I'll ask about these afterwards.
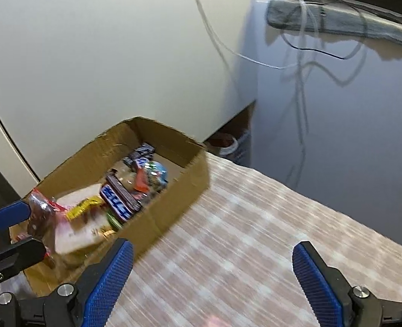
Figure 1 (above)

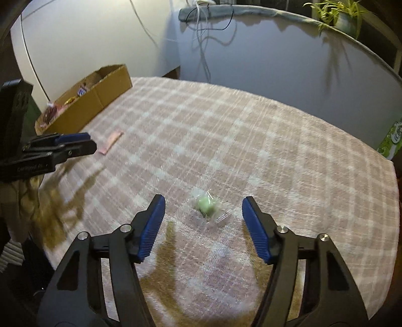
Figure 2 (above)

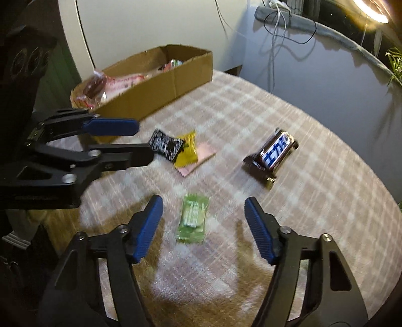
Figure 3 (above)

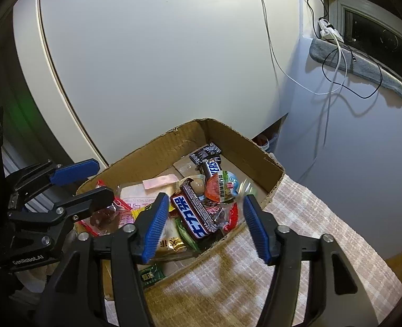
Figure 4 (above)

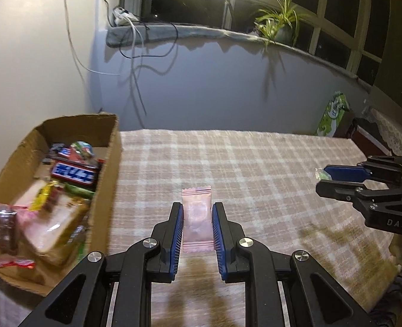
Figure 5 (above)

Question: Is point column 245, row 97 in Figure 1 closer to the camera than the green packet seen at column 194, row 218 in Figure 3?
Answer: no

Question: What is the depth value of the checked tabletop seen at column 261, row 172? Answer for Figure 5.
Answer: 294 mm

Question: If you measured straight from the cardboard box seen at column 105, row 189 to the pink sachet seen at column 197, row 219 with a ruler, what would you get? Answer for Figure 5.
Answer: 118 mm

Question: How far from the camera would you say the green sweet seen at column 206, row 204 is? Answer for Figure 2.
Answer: 146 mm

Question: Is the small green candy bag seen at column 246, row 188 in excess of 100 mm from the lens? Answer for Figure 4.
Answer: yes

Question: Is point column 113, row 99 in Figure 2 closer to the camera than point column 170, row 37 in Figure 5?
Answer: yes

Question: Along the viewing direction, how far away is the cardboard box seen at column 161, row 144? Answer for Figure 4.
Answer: 251 mm

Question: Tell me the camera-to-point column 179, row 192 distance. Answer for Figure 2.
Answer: 157 mm

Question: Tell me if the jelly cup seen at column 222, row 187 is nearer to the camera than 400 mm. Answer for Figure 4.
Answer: yes

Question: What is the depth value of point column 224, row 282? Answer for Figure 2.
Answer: 98 mm

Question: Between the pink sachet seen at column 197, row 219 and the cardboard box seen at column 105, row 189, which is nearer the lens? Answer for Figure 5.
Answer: the pink sachet

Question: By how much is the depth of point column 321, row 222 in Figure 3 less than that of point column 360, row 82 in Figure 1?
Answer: 330 mm

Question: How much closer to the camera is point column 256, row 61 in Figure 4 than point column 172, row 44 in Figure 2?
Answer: 291 mm

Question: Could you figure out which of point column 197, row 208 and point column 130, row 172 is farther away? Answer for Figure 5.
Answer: point column 130, row 172

